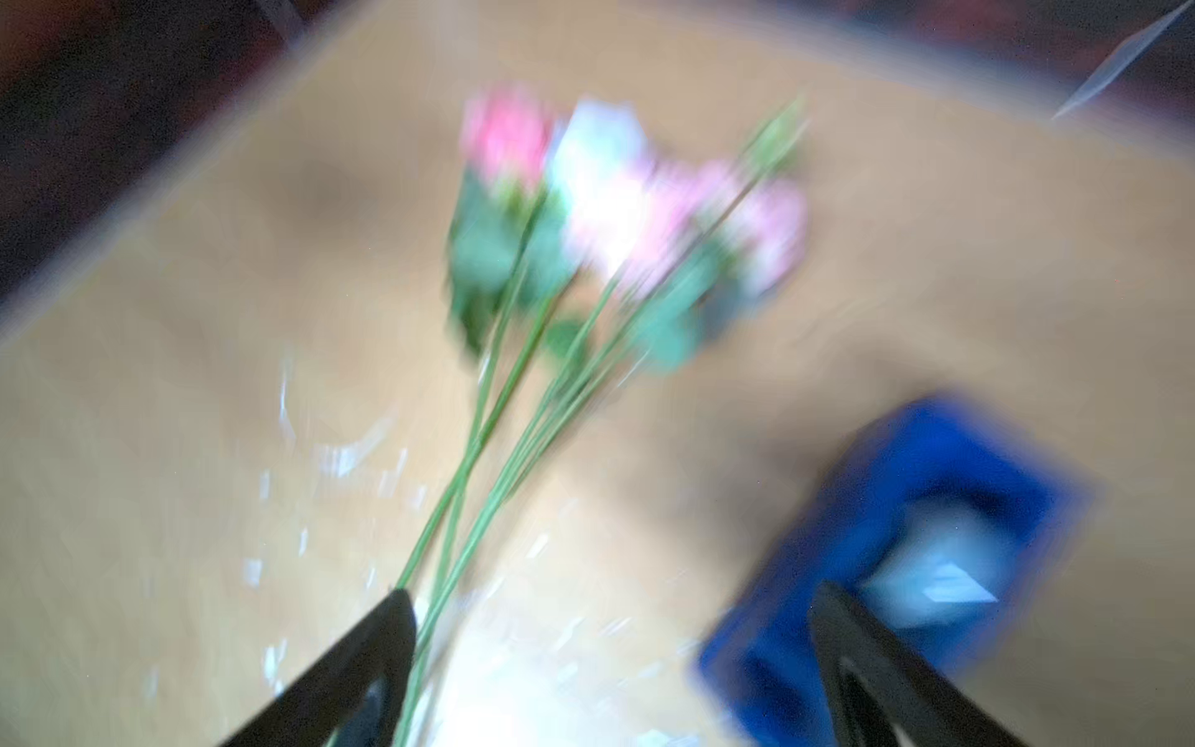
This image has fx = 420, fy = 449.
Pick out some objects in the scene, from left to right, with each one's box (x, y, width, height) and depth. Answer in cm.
pink flower: [461, 88, 93, 106], 28.4 cm
pink flower: [566, 161, 134, 133], 22.7 cm
pink flower: [698, 162, 109, 134], 22.4 cm
clear plastic object: [858, 496, 158, 133], 14.5 cm

